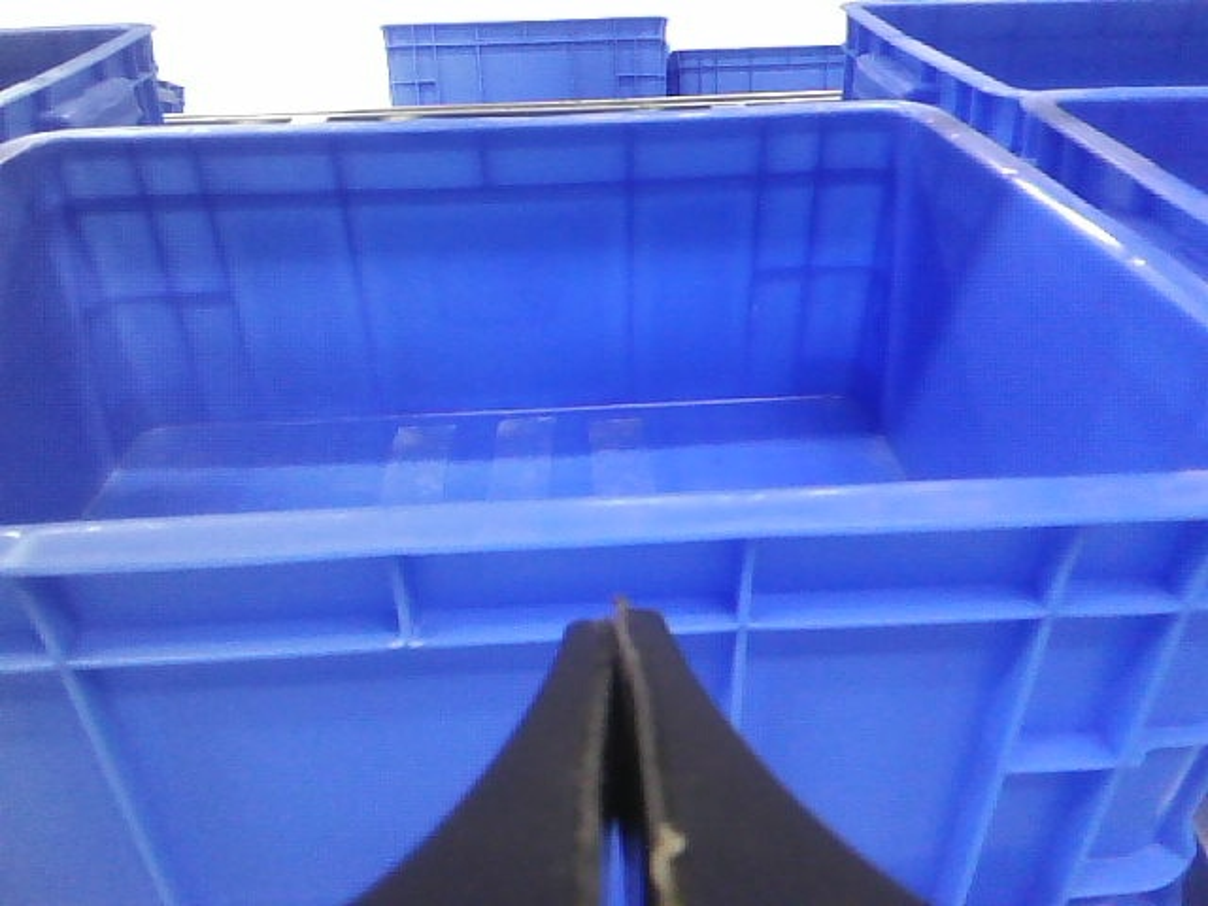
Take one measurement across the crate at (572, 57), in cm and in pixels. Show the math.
Physical span: about 36.3 cm
Edge pixels: (388, 65), (666, 57)
Apparent span = sqrt((666 - 388)^2 + (65 - 57)^2) = 278 px
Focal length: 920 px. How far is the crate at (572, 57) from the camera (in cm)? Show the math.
Distance from the camera = focal length * physical span / apparent span = 920 * 36.3 / 278 = 120.1 cm
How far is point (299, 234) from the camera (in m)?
0.44
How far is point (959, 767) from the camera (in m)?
0.21
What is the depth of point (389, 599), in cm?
17.6
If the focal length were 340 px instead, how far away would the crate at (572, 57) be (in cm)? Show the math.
Distance from the camera = focal length * physical span / apparent span = 340 * 36.3 / 278 = 44.4 cm
